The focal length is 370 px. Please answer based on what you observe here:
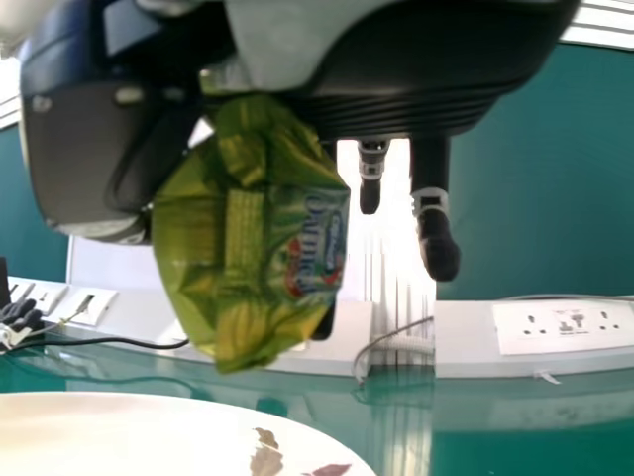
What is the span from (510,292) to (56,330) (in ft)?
2.655

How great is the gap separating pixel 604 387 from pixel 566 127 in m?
0.428

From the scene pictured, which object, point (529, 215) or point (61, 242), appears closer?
point (529, 215)

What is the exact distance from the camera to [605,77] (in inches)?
21.57

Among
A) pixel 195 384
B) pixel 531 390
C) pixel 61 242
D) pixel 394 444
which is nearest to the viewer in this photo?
pixel 394 444

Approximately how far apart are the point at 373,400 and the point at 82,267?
698 millimetres

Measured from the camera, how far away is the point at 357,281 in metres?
0.607

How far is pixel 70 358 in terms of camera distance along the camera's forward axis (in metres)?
0.489

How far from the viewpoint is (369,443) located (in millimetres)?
323

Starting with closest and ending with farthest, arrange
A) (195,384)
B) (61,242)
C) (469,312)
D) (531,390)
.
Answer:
(531,390)
(195,384)
(469,312)
(61,242)

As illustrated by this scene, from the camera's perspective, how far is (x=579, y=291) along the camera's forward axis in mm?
520

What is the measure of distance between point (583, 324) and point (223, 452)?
18.98 inches

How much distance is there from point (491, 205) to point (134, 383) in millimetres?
596

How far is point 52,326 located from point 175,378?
341 mm

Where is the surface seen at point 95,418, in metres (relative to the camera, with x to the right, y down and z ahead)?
(-0.194, 0.144, 0.242)

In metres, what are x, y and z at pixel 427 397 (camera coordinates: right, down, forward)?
(0.105, 0.186, 0.412)

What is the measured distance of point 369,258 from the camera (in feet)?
1.999

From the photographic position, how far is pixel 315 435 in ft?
0.739

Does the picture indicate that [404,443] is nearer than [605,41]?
Yes

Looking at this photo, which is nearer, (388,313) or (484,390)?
(484,390)

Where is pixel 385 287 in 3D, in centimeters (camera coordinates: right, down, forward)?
(7.6, 7.7, 59.5)

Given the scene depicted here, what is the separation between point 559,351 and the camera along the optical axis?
43.3cm

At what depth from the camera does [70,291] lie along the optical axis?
67.7 centimetres
